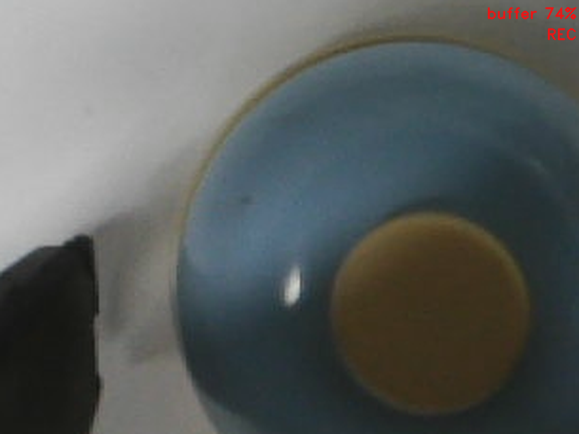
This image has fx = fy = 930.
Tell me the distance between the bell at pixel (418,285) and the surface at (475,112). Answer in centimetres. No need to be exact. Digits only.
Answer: 2
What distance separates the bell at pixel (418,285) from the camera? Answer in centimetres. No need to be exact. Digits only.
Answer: 9
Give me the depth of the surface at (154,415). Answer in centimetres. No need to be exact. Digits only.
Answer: 14
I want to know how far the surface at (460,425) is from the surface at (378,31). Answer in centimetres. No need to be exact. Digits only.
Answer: 6
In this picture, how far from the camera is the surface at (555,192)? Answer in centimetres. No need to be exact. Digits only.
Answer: 10
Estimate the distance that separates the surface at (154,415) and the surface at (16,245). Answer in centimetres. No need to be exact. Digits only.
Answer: 3
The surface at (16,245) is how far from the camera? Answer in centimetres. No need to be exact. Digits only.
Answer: 14
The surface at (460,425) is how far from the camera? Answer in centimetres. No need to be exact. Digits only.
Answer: 10
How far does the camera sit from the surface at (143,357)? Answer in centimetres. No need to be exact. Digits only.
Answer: 14
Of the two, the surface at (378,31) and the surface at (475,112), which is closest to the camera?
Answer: surface at (475,112)
